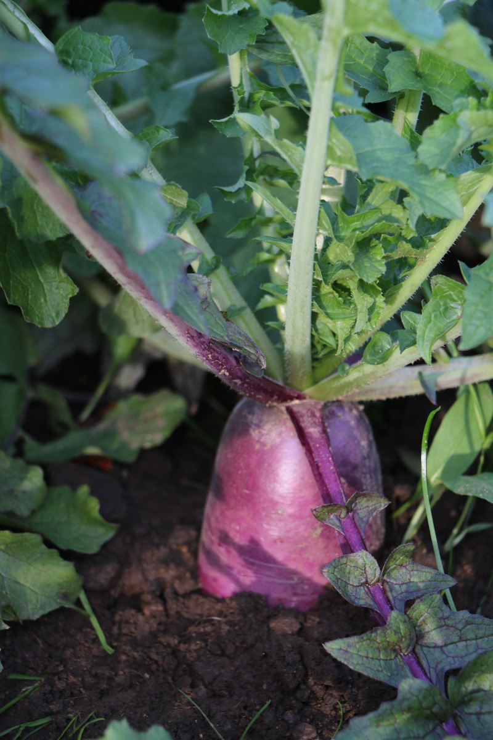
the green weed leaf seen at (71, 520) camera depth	38.6 centimeters
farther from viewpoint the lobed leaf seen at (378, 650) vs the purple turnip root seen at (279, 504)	The purple turnip root
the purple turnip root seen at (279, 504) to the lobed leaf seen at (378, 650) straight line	8.5 centimeters
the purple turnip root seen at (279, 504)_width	7.5 centimeters
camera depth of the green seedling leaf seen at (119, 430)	47.1 centimeters
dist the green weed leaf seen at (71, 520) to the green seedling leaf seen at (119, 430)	9.2 centimeters
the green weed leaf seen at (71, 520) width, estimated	3.4 centimeters
